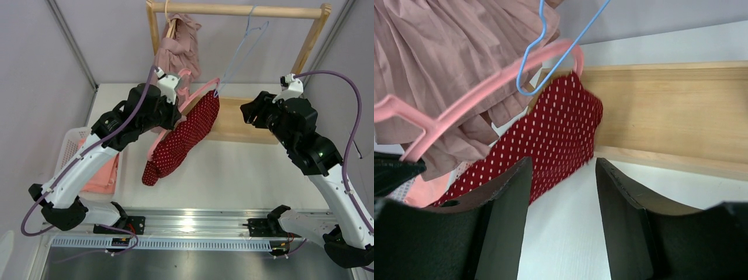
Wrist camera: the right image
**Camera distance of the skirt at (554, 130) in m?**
0.370

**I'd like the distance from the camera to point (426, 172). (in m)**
0.350

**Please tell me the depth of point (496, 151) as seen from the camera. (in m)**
0.333

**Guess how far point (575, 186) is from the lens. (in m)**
0.572

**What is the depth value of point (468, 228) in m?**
0.060

